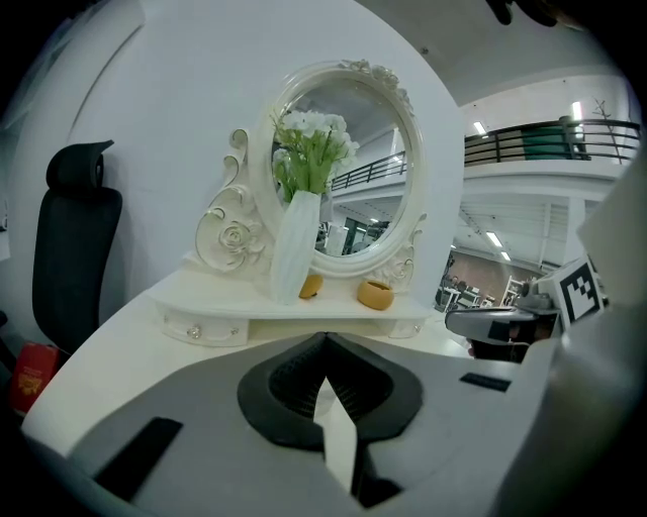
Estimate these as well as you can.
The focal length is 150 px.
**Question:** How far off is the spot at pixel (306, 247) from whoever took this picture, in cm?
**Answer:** Looks like 26 cm.

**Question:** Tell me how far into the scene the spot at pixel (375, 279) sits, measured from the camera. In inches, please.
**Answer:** The camera is 18 in from the spot at pixel (375, 279).

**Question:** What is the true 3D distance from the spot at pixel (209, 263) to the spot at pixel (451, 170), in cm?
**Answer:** About 99 cm apart.

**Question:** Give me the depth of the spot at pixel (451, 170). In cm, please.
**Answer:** The spot at pixel (451, 170) sits about 54 cm away.

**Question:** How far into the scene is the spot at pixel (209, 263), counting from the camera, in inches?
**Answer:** About 11 in from the camera.

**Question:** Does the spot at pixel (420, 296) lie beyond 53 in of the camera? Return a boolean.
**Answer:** false

